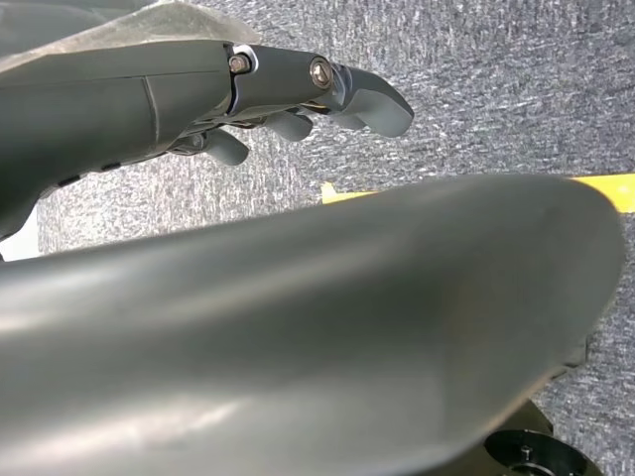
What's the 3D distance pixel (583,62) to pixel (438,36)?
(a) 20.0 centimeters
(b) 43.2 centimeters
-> (a)
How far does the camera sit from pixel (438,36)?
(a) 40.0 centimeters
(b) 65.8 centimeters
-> (b)
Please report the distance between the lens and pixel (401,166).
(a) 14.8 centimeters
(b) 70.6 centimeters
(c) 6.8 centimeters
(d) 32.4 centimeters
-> (b)
